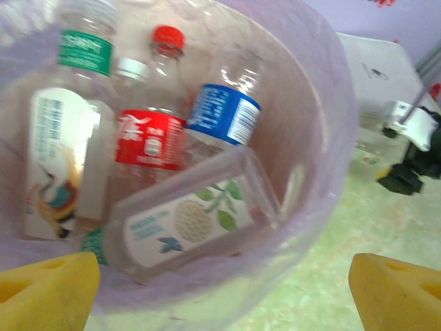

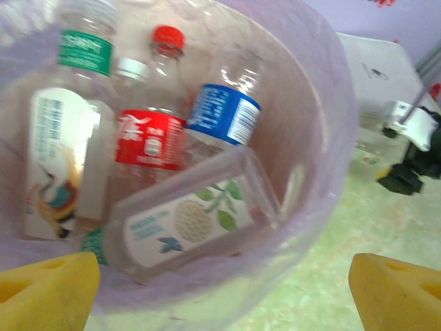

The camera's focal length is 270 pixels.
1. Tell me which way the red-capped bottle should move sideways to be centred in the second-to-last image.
right
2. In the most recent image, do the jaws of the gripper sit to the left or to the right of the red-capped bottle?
right
